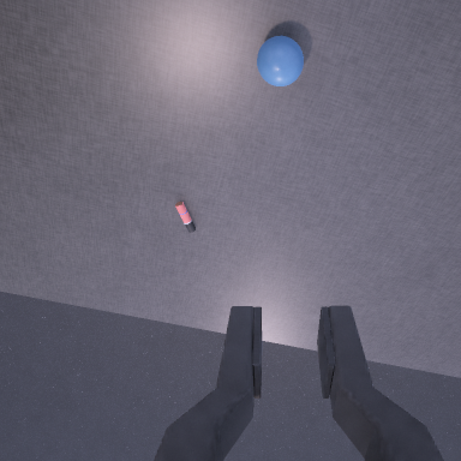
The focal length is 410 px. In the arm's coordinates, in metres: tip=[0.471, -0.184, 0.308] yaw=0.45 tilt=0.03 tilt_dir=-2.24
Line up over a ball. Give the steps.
Ball: pixel (280, 60)
Spot straight below the gripper: (288, 41)
Gap right in the image ≈ -0.007 m
Gap up in the image ≈ -0.011 m
Image right, in the arm's axes = (cos(yaw), sin(yaw)) = (cos(0.45), sin(0.45)) = (0.900, 0.435)
Image up, in the arm's axes = (-sin(yaw), cos(yaw)) = (-0.435, 0.900)
Move = gap right × image right + gap up × image up = -0.007 × (0.900, 0.435) + (-0.011) × (-0.435, 0.900) = (-0.002, -0.013) m
Target = tip + move = (0.471, -0.184) + (-0.002, -0.013) = (0.469, -0.197) m
Length of the move = √((-0.002)² + (-0.013)²) = 0.013 m
Lined up already (within 0.02 m)? 0.013 < 0.02, so yes
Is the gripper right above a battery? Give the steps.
Battery: pixel (185, 216)
Spot straight below the gripper: (288, 41)
Gap right in the image ≈ -0.123 m
Gap up in the image ≈ -0.213 m
Image right, in the arm's axes = (cos(yaw), sin(yaw)) = (cos(0.45), sin(0.45)) = (0.900, 0.435)
Image up, in the arm's axes = (-sin(yaw), cos(yaw)) = (-0.435, 0.900)
Move = gap right × image right + gap up × image up = -0.123 × (0.900, 0.435) + (-0.213) × (-0.435, 0.900) = (-0.018, -0.245) m
Target = tip + move = (0.471, -0.184) + (-0.018, -0.245) = (0.453, -0.429) m
Length of the move = √((-0.018)² + (-0.245)²) = 0.246 m
Lined up (within 0.02 m)? 0.246 ≥ 0.02, so no
